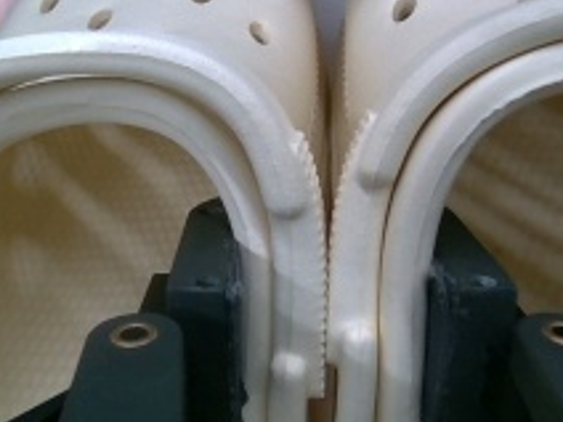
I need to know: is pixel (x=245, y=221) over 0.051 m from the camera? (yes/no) Yes.
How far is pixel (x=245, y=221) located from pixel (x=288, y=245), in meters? About 0.007 m, straight-line.
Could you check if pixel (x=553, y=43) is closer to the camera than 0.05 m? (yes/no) No.
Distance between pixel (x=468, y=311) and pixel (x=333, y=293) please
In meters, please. Estimated: 0.021 m.
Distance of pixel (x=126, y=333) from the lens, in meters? Its depth is about 0.073 m.
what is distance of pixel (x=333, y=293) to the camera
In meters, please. 0.089 m or so.
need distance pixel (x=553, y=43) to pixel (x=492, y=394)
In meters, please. Approximately 0.049 m.
